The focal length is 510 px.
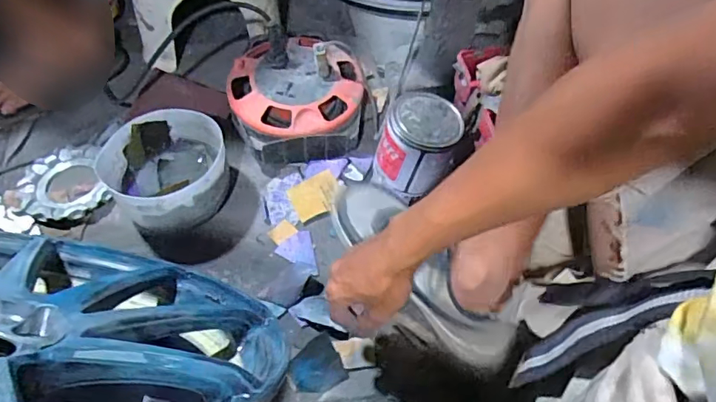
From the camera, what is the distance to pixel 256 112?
0.724 m

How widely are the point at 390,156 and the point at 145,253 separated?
1.158 ft

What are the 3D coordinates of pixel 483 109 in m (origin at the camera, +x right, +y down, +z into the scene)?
(0.165, -0.120, 0.674)

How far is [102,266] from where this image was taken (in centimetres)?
55.4

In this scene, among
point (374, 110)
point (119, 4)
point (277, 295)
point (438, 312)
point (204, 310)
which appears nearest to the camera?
point (204, 310)

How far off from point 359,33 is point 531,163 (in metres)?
0.674

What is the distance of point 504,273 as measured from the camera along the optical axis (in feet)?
1.754

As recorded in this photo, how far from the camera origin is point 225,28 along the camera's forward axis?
87.0 centimetres

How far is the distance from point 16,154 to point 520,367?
0.744m

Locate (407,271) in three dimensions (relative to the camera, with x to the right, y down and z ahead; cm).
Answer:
(4.5, 6.3, 45.9)

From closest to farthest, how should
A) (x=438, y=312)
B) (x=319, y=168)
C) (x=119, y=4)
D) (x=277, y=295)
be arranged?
(x=438, y=312) → (x=277, y=295) → (x=319, y=168) → (x=119, y=4)

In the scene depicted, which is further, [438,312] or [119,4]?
[119,4]

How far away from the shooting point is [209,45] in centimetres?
88.3

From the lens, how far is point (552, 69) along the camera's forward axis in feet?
1.357

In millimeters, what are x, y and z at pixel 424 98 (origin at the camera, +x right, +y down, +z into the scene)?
(92, -142, 709)

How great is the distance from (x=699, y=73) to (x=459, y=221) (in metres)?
0.184

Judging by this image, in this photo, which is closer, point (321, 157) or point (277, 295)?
point (277, 295)

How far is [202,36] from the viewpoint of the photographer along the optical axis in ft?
2.853

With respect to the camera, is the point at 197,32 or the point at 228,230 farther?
the point at 197,32

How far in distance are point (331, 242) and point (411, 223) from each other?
1.002 feet

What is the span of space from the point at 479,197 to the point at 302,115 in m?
0.400

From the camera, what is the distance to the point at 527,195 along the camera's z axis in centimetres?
35.8

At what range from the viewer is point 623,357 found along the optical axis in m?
0.333
